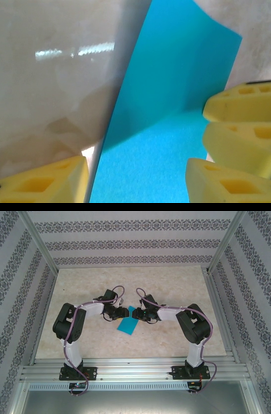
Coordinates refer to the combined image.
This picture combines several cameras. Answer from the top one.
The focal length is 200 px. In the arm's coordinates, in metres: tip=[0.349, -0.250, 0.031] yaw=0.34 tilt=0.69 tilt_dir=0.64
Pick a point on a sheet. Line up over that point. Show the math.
Sheet: at (173, 88)
Spot straight below the gripper: (120, 153)
Error right in the image: about 0.038 m
Error up in the image: about 0.031 m
Image right, in the arm's axes = (cos(yaw), sin(yaw)) = (cos(0.34), sin(0.34)) = (0.943, 0.333)
Image up, in the arm's axes = (-sin(yaw), cos(yaw)) = (-0.333, 0.943)
Move = error right * image right + error up * image up = 0.038 * (0.943, 0.333) + 0.031 * (-0.333, 0.943) = (0.026, 0.042) m
Goal = tip + move = (0.349, -0.250) + (0.026, 0.042) = (0.375, -0.208) m
Distance to move = sqrt(0.026^2 + 0.042^2) = 0.049 m
Lined up already (within 0.02 m)? 0.049 >= 0.02, so no
